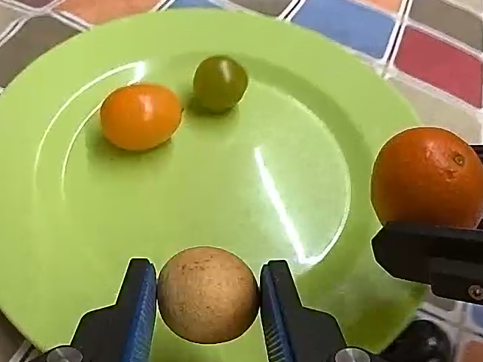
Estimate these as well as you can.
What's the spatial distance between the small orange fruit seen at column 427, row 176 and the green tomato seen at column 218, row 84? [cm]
12.3

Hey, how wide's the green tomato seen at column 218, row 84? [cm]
2.5

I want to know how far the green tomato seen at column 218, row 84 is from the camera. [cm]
21.9

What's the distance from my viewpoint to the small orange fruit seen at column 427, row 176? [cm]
11.8

